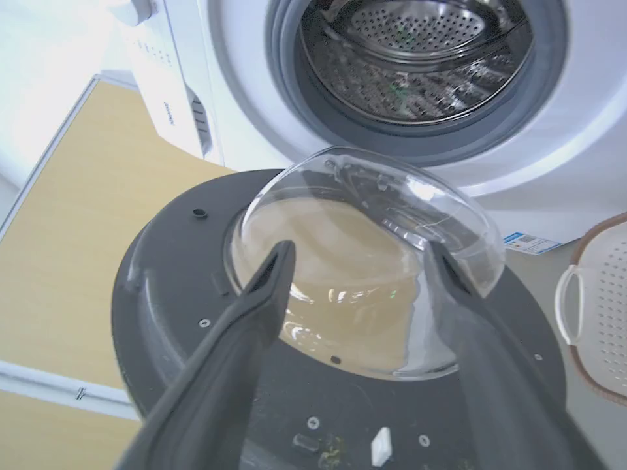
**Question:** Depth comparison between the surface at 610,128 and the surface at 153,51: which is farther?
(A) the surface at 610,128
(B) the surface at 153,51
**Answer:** (B)

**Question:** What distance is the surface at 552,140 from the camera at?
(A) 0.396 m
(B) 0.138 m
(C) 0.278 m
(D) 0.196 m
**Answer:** (A)

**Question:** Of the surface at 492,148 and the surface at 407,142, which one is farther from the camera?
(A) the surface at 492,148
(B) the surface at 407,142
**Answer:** (B)

